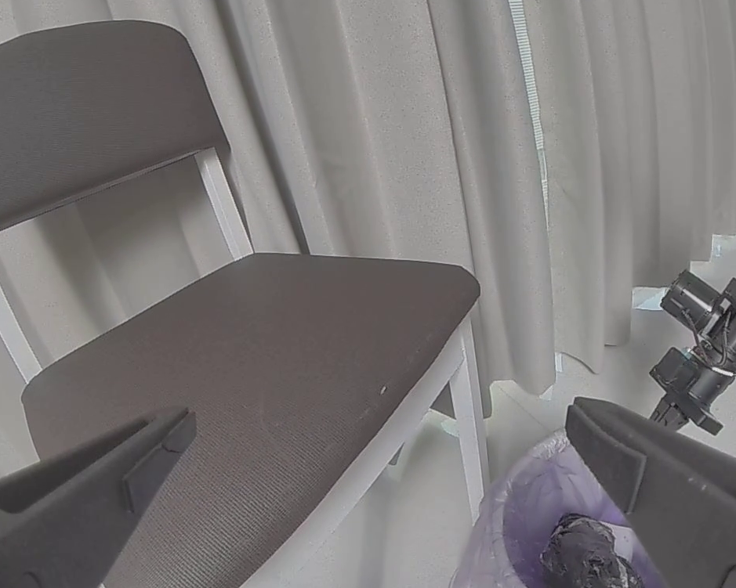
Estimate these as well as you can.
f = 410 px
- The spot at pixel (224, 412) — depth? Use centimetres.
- 27.7 centimetres
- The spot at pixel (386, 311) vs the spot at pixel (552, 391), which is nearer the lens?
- The spot at pixel (386, 311)
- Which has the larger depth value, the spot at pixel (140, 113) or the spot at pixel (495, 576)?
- The spot at pixel (140, 113)
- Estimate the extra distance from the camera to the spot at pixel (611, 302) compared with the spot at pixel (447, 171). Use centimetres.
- 23.1 centimetres
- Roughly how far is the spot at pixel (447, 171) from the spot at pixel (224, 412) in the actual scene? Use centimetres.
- 42.6 centimetres
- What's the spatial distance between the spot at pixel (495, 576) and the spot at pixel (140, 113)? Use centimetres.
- 63.0 centimetres
